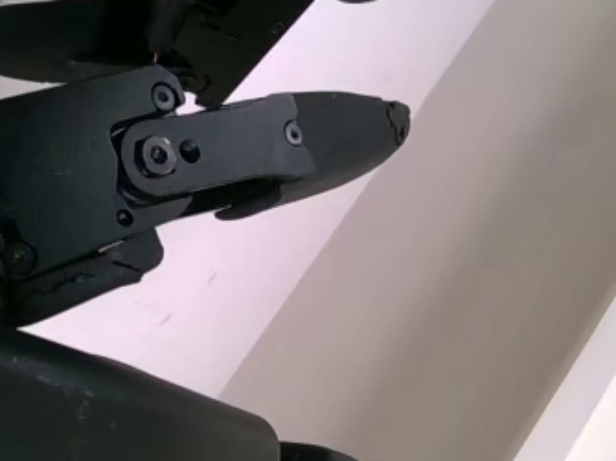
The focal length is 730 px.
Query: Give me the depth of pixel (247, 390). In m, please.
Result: 0.663 m
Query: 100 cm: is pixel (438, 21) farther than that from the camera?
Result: No
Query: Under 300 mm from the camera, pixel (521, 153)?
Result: No
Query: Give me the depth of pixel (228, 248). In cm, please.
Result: 51.3 cm
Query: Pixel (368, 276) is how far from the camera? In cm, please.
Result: 70.9 cm
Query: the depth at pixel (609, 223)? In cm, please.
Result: 76.6 cm
